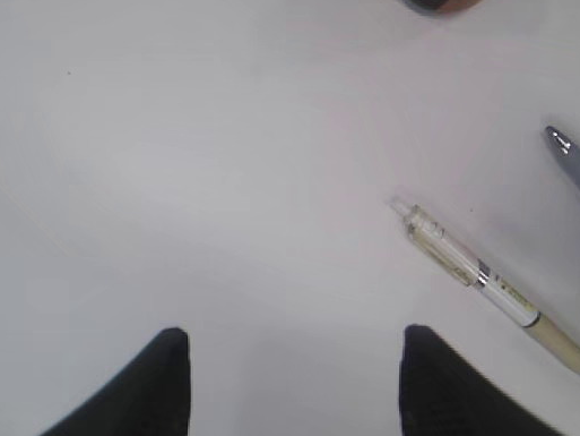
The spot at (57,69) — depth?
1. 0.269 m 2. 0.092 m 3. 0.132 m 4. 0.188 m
1. 0.269 m
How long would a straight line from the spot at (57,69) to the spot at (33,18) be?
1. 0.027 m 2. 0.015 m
1. 0.027 m
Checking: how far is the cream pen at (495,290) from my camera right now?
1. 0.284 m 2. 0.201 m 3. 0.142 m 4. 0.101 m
1. 0.284 m
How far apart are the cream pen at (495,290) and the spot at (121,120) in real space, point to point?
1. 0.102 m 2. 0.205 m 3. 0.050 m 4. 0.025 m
2. 0.205 m
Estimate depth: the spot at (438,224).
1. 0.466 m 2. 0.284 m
2. 0.284 m
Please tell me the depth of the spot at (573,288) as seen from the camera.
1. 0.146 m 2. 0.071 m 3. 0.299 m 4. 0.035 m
3. 0.299 m
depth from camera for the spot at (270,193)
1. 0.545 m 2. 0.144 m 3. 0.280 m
3. 0.280 m
